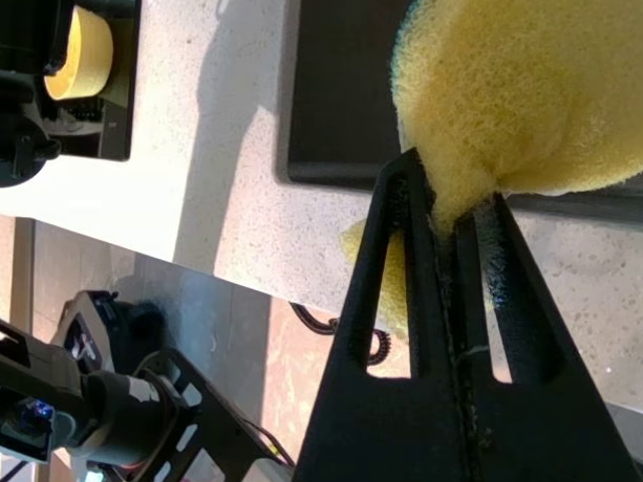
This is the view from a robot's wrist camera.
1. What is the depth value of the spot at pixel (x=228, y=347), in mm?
2388
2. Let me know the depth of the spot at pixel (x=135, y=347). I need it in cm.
262.1
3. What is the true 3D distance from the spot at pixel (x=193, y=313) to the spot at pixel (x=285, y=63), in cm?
205.9
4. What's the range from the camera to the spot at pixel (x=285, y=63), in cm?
60.8
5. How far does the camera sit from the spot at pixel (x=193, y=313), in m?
2.571
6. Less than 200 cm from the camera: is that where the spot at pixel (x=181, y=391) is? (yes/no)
Yes
